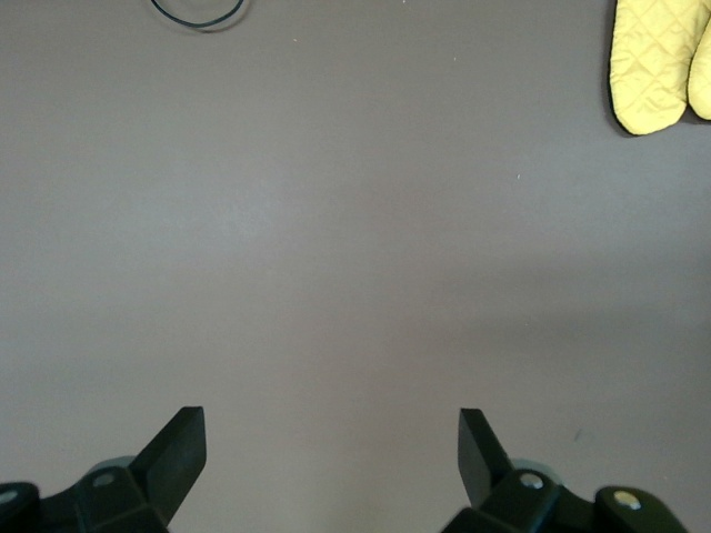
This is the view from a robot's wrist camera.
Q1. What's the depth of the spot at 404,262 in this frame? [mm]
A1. 597 mm

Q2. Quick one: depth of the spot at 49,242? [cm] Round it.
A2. 61 cm

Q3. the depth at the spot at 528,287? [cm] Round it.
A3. 59 cm

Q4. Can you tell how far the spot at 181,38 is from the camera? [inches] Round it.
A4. 23 in

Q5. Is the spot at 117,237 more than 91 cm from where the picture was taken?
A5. nope

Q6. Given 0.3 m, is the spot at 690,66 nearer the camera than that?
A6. nope

